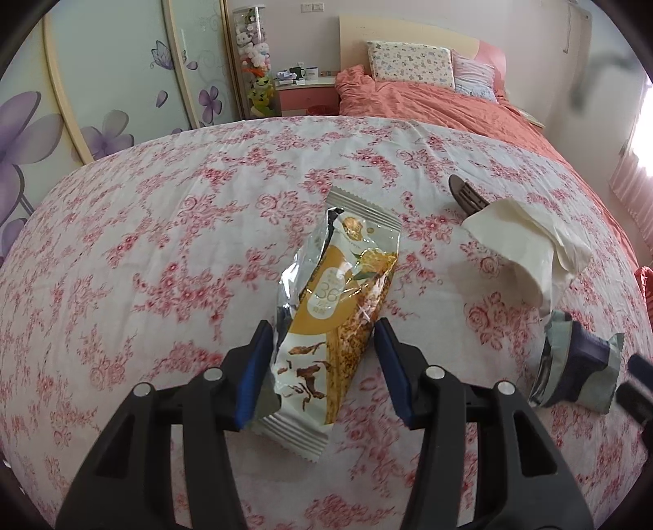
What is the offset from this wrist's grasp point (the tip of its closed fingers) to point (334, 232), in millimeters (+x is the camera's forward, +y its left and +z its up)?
(0, -5, 52)

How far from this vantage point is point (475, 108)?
119.1 centimetres

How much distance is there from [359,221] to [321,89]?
5.786ft

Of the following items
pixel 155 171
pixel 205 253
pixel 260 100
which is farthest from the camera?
pixel 260 100

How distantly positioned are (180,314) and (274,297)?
62 mm

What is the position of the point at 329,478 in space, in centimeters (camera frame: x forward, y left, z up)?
(8.4, -0.2, -9.6)

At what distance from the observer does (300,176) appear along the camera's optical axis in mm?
211

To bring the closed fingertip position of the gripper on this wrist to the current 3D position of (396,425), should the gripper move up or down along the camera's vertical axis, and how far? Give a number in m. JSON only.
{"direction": "down", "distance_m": 0.040}

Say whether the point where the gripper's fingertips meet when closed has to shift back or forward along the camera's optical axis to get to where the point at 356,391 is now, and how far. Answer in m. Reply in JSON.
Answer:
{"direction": "back", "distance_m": 0.022}

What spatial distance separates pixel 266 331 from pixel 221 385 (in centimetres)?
3.8

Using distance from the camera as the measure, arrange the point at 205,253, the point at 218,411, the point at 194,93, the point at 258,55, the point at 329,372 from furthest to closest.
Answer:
the point at 258,55 → the point at 194,93 → the point at 205,253 → the point at 329,372 → the point at 218,411

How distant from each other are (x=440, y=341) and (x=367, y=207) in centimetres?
9.0

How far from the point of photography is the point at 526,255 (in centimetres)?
10.6

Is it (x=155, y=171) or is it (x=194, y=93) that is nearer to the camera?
(x=155, y=171)

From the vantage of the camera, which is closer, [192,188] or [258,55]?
[192,188]

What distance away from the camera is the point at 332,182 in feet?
0.673

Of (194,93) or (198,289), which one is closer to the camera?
(198,289)

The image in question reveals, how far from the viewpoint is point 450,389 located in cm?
6.2

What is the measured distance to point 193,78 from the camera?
1.027 m

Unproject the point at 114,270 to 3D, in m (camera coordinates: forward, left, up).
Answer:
(0.156, 0.178, -0.003)

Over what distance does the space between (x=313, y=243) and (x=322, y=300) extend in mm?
31

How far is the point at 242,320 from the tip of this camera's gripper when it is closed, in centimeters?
4.6

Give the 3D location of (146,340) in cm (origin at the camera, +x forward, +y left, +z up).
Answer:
(12.3, 11.2, -4.7)

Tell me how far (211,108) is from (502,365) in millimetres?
1895

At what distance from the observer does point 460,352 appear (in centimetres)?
11.7

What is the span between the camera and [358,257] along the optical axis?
127mm

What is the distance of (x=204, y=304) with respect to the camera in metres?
0.138
